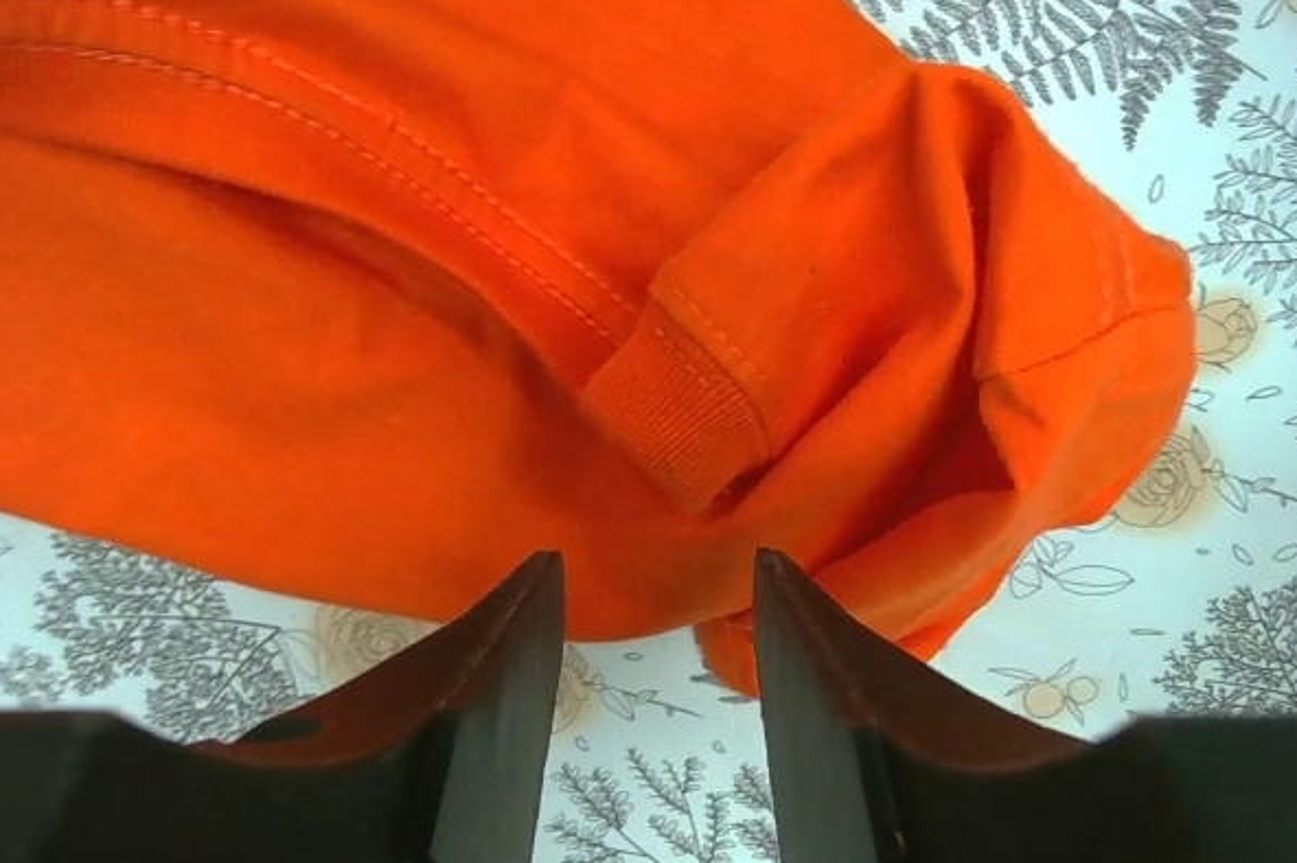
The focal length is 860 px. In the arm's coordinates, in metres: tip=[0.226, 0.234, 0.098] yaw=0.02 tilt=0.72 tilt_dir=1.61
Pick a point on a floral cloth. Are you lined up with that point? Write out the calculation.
Floral cloth: pixel (1186, 58)
Going straight down, the gripper lands at: (659, 544)
Gap right in the picture ≈ 0.123 m
Gap up in the picture ≈ 0.105 m
Picture right, in the arm's axes = (cos(yaw), sin(yaw)) = (cos(0.02), sin(0.02)) = (1.000, 0.020)
Picture up, in the arm's axes = (-sin(yaw), cos(yaw)) = (-0.020, 1.000)
Move = gap right × picture right + gap up × picture up = 0.123 × (1.000, 0.020) + 0.105 × (-0.020, 1.000) = (0.121, 0.107) m
New position = tip + move = (0.226, 0.234) + (0.121, 0.107) = (0.347, 0.341) m
Distance to move = √(0.121² + 0.107²) = 0.162 m
Lined up (within 0.02 m)? 0.162 ≥ 0.02, so no
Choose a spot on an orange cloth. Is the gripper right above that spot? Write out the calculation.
Orange cloth: pixel (408, 259)
Going straight down, the gripper lands at: (659, 544)
Gap right in the picture ≈ -0.052 m
Gap up in the picture ≈ 0.055 m
Picture right, in the arm's axes = (cos(yaw), sin(yaw)) = (cos(0.02), sin(0.02)) = (1.000, 0.020)
Picture up, in the arm's axes = (-sin(yaw), cos(yaw)) = (-0.020, 1.000)
Move = gap right × picture right + gap up × picture up = -0.052 × (1.000, 0.020) + 0.055 × (-0.020, 1.000) = (-0.053, 0.054) m
New position = tip + move = (0.226, 0.234) + (-0.053, 0.054) = (0.173, 0.288) m
Distance to move = √((-0.053)² + 0.054²) = 0.076 m
Lined up (within 0.02 m)? 0.076 ≥ 0.02, so no
